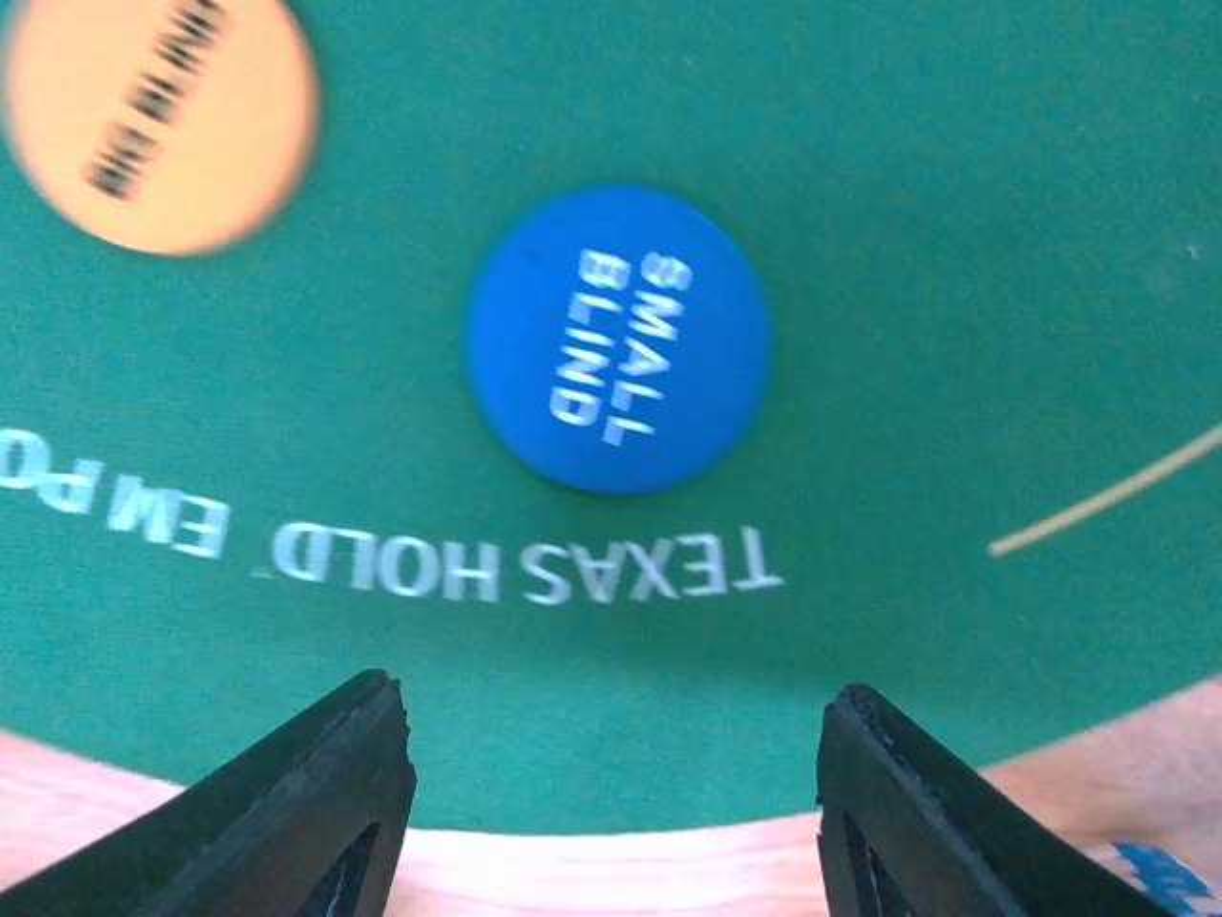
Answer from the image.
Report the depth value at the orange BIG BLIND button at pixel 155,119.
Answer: Maybe 11.9cm.
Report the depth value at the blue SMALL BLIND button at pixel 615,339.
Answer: Maybe 12.1cm.
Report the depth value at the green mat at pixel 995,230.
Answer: Maybe 11.9cm.
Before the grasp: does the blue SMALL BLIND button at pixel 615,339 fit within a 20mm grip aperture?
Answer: Nope.
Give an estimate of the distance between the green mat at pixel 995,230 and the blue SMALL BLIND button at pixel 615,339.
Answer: My estimate is 6.4cm.
